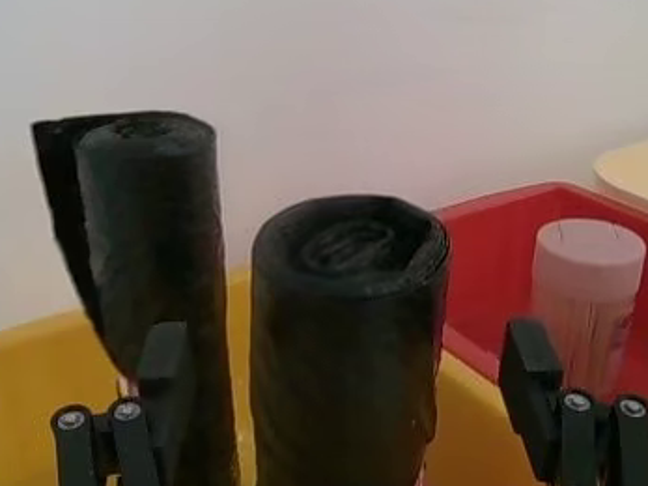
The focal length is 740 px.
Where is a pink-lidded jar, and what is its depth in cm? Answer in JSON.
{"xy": [589, 262], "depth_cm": 32.9}
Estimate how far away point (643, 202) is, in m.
0.417
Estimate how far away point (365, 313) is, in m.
0.154
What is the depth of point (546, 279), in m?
0.347
